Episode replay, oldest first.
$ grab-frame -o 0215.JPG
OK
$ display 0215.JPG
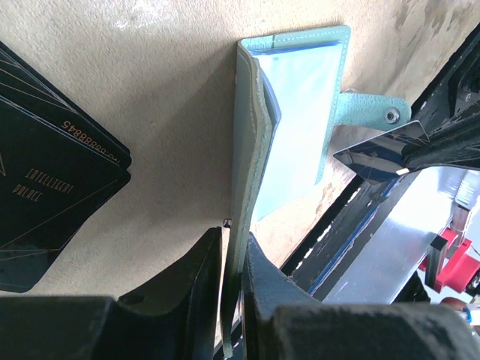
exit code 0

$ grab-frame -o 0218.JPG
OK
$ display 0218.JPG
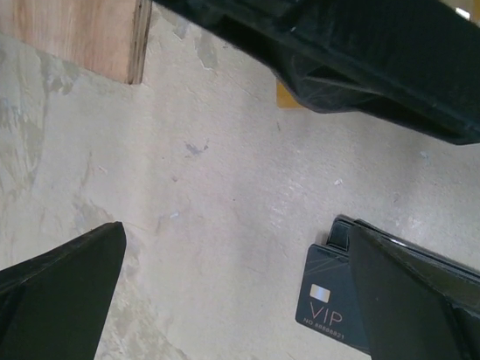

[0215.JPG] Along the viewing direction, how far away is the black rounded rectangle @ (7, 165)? 9.2 cm.
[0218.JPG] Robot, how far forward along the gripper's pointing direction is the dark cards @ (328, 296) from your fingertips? 0.7 cm.
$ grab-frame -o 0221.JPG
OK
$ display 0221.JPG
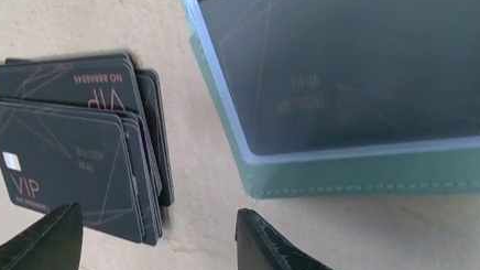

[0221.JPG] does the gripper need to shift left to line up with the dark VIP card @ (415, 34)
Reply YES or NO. NO.
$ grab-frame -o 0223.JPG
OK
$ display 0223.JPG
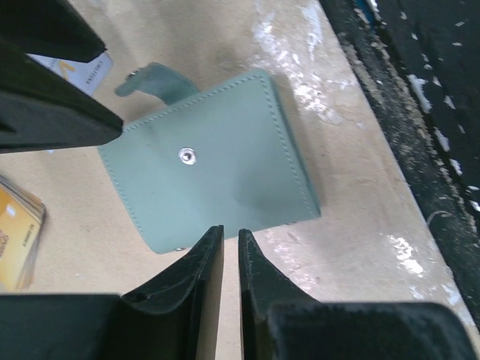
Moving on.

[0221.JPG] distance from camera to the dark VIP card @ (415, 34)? 10.7 cm.
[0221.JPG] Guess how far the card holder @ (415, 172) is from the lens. 12.3 cm.
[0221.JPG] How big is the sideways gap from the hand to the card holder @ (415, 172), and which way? 6.9 cm right.
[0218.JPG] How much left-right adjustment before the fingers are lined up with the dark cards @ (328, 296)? 5.0 cm right.
